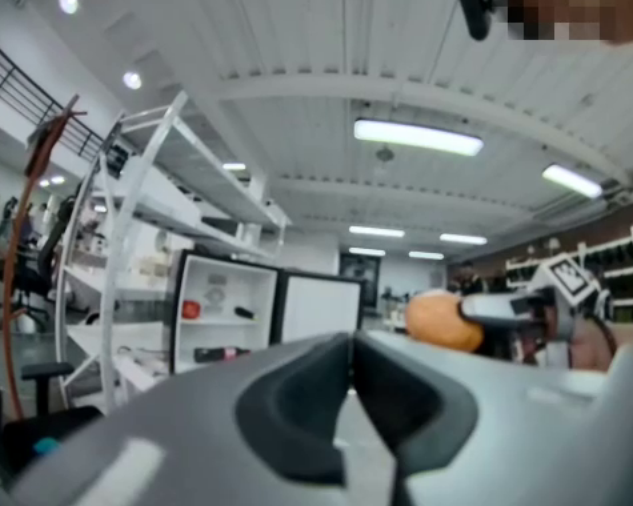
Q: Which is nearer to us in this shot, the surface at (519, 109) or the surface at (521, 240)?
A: The surface at (519, 109).
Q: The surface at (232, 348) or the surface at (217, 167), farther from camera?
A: The surface at (217, 167).
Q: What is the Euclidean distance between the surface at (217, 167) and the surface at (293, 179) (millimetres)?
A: ~2173 mm.
